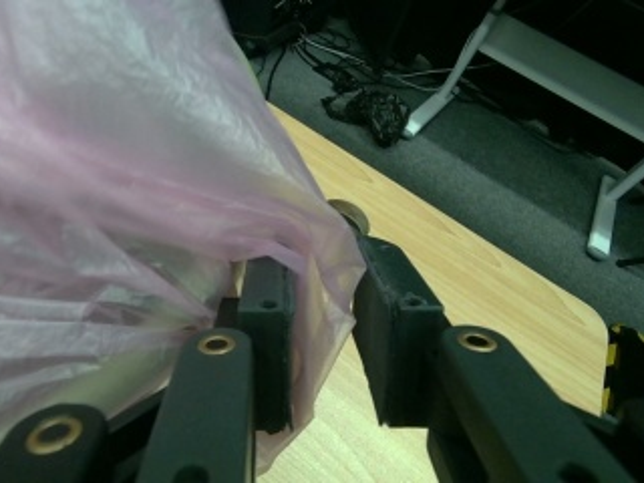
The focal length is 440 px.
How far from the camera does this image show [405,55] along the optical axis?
186.8cm

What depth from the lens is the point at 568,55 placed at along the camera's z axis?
159.0 cm

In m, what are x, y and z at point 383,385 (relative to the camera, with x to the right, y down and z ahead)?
(0.011, 0.026, 0.081)

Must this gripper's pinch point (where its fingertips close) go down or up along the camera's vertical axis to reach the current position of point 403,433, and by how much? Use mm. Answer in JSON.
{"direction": "down", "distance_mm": 118}

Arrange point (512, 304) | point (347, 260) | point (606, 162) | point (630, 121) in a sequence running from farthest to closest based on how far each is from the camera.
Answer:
point (606, 162) > point (630, 121) > point (512, 304) > point (347, 260)

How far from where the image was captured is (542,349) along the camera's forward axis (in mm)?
373

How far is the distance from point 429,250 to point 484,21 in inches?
59.17

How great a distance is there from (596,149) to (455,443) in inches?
85.17

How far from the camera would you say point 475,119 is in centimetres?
186.1

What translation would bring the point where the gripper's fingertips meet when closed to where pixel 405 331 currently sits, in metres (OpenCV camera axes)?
(0.014, 0.007, -0.037)

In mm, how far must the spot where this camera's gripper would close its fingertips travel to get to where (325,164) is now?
324

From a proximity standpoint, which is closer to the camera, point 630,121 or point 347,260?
point 347,260

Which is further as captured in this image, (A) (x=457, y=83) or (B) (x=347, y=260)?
(A) (x=457, y=83)

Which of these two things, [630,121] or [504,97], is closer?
[630,121]

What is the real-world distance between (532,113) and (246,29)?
1240mm

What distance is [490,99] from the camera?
1936 mm

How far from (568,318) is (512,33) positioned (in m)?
1.527

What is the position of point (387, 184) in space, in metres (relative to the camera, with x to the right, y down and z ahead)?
(0.063, -0.056, 0.436)

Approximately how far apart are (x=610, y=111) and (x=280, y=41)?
1.221 metres

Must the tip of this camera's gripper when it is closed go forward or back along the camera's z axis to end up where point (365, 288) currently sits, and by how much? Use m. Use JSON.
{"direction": "back", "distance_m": 0.021}

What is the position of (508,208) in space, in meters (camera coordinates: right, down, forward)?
(0.642, -0.115, 1.572)

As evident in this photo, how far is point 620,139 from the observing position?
181.0 centimetres

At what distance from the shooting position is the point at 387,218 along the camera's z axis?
16.03 inches

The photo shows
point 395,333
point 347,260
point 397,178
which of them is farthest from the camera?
point 397,178

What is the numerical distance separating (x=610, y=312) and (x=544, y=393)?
161.4cm

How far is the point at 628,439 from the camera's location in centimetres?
5.8

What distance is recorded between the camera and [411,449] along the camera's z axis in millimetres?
286
